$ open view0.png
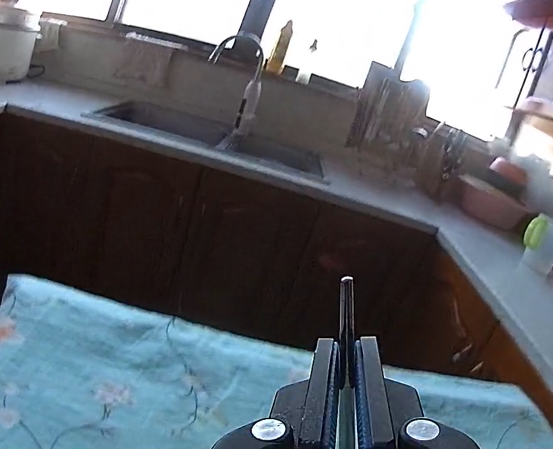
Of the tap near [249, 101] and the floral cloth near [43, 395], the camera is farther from the tap.
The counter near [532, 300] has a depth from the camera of 0.84 meters.
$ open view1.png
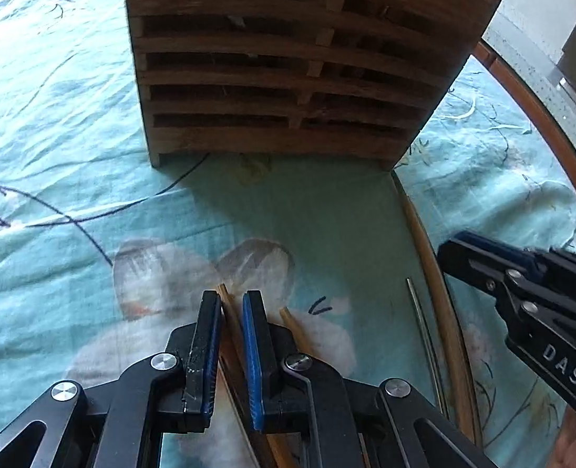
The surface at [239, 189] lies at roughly 0.15 meters from the camera.
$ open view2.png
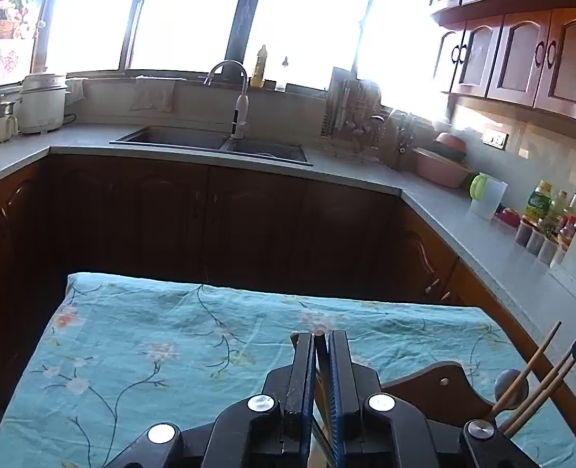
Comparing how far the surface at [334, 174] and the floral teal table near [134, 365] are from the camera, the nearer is the floral teal table near [134, 365].
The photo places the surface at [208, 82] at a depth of 1.40 meters.
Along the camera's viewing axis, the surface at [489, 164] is 1.38 meters out.
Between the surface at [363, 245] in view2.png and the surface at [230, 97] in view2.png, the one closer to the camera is the surface at [363, 245] in view2.png.
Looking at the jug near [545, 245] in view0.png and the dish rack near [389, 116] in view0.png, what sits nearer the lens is the jug.
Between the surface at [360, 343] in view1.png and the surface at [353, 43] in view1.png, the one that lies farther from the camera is the surface at [360, 343] in view1.png.
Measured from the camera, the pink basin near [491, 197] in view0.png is 1.44 meters away.
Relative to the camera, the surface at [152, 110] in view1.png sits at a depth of 0.12 meters.
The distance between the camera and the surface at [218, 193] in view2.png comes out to 1.16 meters.
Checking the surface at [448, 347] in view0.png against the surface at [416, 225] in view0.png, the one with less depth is the surface at [448, 347] in view0.png.
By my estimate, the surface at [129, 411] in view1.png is 0.06 meters from the camera.
